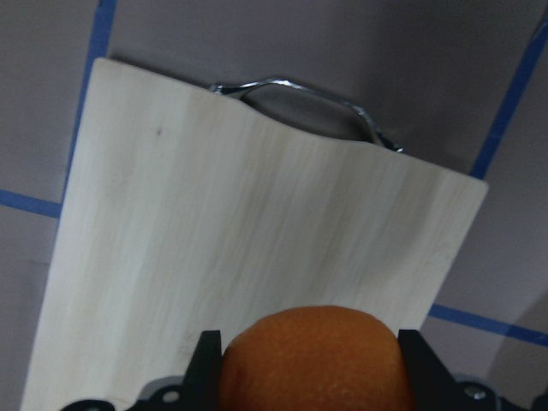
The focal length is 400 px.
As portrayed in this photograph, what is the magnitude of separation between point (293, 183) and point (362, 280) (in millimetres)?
80

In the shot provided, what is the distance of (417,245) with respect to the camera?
254 mm

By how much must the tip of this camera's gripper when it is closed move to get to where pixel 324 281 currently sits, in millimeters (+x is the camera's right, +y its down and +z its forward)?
(19, -9, 98)

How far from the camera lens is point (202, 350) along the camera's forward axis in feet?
0.446

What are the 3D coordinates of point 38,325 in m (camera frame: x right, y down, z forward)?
(-0.157, 0.078, 0.261)

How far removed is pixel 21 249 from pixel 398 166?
0.242 metres

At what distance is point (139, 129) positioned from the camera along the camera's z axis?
22.8cm

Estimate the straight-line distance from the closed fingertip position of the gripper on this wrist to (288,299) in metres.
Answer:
0.101

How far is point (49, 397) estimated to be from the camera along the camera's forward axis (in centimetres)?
27.4

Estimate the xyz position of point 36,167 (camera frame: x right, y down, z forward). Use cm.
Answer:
(-14.4, -2.4, 23.9)

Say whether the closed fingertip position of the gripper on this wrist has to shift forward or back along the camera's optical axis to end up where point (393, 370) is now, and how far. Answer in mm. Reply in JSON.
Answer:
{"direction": "back", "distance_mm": 28}

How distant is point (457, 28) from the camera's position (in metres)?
0.226

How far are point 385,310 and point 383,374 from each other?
0.468 feet

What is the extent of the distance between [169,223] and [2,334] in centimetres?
14.5

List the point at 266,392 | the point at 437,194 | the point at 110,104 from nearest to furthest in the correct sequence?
the point at 266,392 → the point at 110,104 → the point at 437,194

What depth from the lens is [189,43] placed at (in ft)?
0.730

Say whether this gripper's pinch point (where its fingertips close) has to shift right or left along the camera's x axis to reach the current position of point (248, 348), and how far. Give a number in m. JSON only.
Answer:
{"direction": "left", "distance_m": 0.022}

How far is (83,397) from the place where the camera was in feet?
0.899

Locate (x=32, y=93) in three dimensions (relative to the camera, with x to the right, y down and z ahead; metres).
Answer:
(-0.140, -0.065, 0.227)

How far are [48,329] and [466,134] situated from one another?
0.965 feet

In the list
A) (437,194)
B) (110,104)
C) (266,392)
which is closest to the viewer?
(266,392)

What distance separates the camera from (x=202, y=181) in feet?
0.779

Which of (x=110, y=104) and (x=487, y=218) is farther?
(x=487, y=218)

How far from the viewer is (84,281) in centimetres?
25.2

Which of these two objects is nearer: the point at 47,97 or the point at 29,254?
the point at 47,97

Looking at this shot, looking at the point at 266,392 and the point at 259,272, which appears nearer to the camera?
the point at 266,392

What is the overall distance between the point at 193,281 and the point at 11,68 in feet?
0.529
